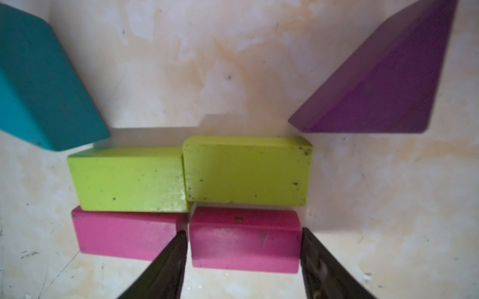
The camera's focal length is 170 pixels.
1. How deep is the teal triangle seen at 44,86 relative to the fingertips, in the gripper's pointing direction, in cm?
0.9 cm
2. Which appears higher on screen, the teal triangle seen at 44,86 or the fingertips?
the teal triangle seen at 44,86
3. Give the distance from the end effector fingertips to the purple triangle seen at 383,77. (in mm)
94 mm
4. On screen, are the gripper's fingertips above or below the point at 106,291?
above
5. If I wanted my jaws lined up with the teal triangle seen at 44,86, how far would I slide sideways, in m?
left: 0.081 m
